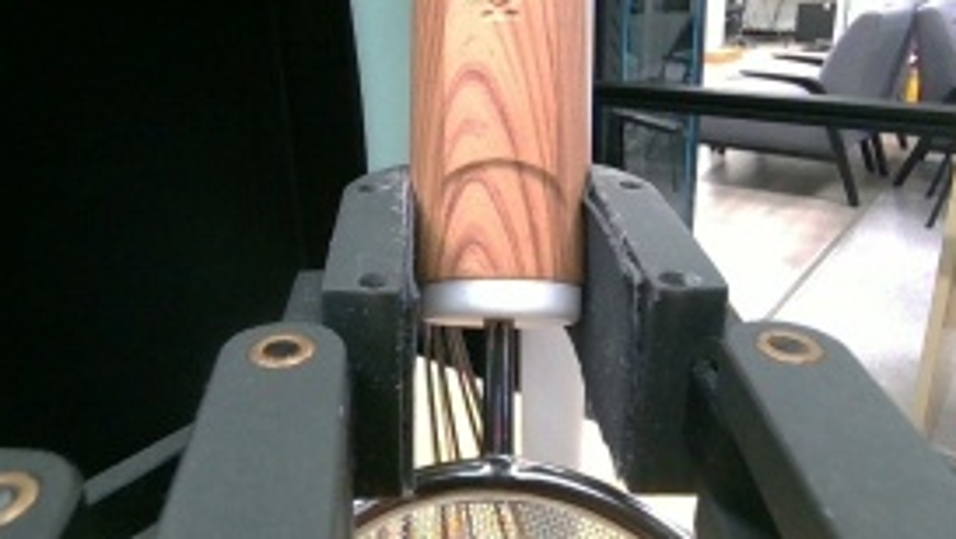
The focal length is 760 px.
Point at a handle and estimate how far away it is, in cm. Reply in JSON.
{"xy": [502, 54], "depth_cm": 10.1}
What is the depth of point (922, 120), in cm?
96.5
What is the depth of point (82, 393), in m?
1.21
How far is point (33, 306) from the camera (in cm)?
112.6
